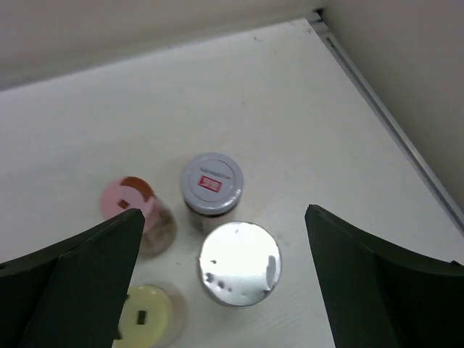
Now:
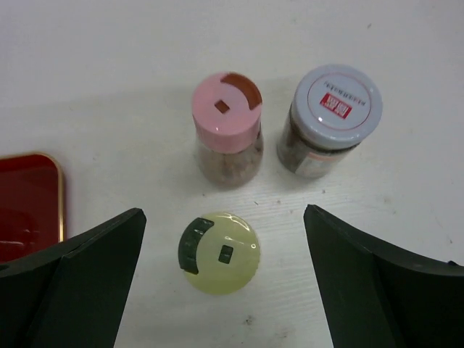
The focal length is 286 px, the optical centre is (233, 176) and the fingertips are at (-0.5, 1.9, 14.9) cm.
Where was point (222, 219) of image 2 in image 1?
[134, 292]
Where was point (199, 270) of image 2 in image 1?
[122, 335]
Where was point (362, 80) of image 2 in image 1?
[226, 161]
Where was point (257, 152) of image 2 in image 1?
[166, 224]
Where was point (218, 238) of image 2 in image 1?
[134, 307]
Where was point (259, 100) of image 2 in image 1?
[150, 193]
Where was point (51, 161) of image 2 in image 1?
out of view
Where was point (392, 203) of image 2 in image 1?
[283, 238]
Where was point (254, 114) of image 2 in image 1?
[148, 205]
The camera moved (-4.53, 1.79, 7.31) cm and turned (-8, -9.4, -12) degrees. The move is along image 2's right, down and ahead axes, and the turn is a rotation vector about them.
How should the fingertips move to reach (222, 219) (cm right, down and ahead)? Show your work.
In image 1: (134, 292)
Lens distortion: small
Without the rotation = (134, 292) rotated by (8, 9.4, 12) degrees = (171, 228)
Disparity in x = 171 - 222 = -51 px
Pixels from centre = 171 - 233 = -62 px
Depth = (focal length · move right - pixels from centre · move ahead) / disparity = (286 · (-4.53) - (-62) · 7.31) / (-51) = (-1295.58 - (-453.22)) / (-51) = -842.36 / (-51) = 16.5 cm
Right of the camera = (x - centre x) · depth / focal length = (222 - 233) · 16.5 / 286 = -0.6 cm
Down from the camera = (y - centre y) · depth / focal length = (219 - 176) · 16.5 / 286 = 2.5 cm
From the fingertips = (right, down, depth) - fingertips = (-0.6, 2.5, 16.5) - (-0.5, 1.9, 14.9) = (-0.1, 0.6, 1.6) cm
Between the fingers? maybe
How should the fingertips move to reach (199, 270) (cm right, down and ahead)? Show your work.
In image 1: (122, 335)
Lens distortion: small
Without the rotation = (122, 335) rotated by (8, 9.4, 12) degrees = (155, 261)
Disparity in x = 155 - 199 = -44 px
Pixels from centre = 155 - 233 = -78 px
Depth = (focal length · move right - pixels from centre · move ahead) / disparity = (286 · (-4.53) - (-78) · 7.31) / (-44) = (-1295.58 - (-570.18)) / (-44) = -725.4 / (-44) = 16.5 cm
Right of the camera = (x - centre x) · depth / focal length = (199 - 233) · 16.5 / 286 = -2.0 cm
Down from the camera = (y - centre y) · depth / focal length = (270 - 176) · 16.5 / 286 = 5.4 cm
From the fingertips = (right, down, depth) - fingertips = (-2.0, 5.4, 16.5) - (-0.5, 1.9, 14.9) = (-1.5, 3.5, 1.6) cm
Between the fingers? no
